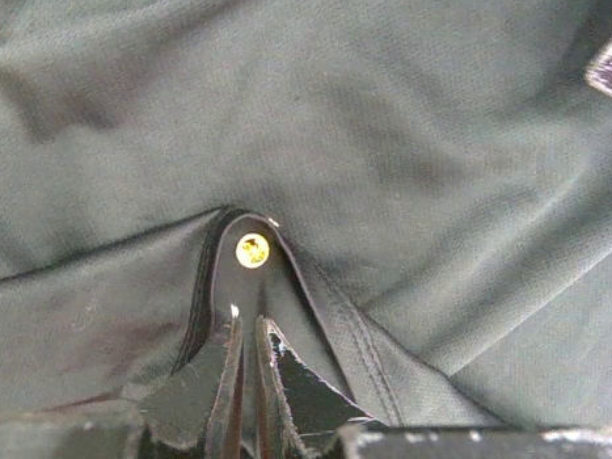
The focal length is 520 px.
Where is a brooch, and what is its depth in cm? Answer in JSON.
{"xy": [252, 251], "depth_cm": 16.5}
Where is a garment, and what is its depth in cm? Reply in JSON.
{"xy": [413, 117], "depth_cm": 16.5}
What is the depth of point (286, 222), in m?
0.173
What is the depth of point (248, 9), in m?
0.144
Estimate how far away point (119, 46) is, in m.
0.135
